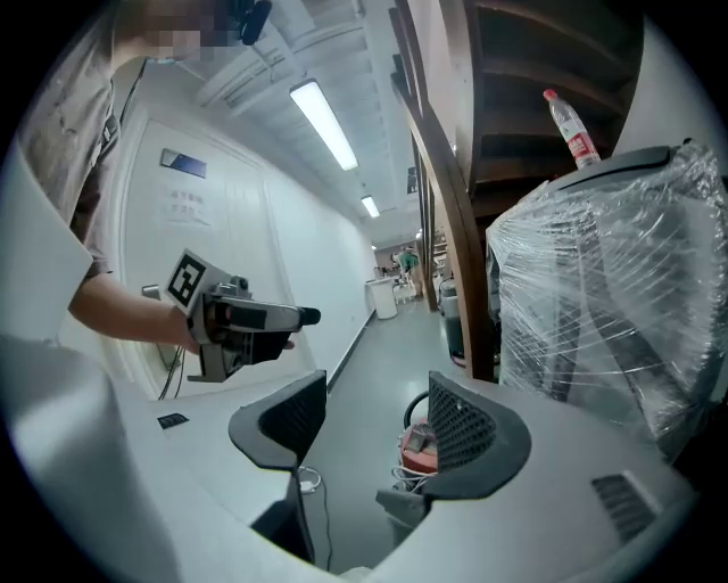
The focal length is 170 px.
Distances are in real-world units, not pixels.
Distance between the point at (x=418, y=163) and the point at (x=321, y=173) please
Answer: 1.63 m
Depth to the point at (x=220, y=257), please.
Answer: 0.75 m
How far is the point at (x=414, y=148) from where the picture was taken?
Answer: 1.23 m
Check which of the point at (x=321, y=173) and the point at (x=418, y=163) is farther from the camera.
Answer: The point at (x=321, y=173)
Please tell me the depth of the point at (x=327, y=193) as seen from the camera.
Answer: 2.57 m
